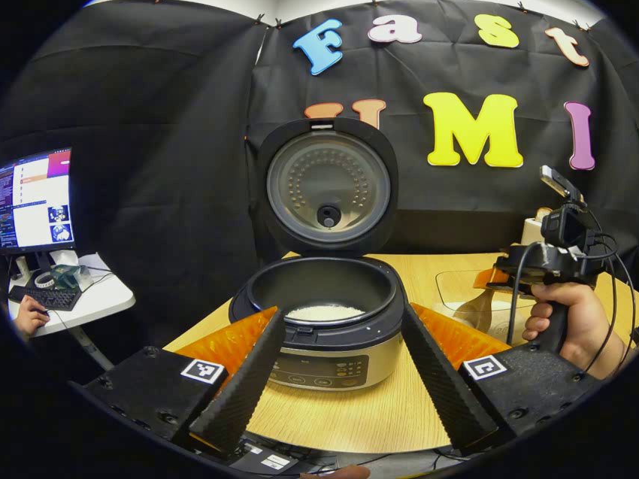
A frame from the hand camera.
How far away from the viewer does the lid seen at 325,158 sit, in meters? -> 0.333
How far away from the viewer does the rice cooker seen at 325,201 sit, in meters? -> 0.368
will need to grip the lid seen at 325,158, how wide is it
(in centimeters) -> 20.1
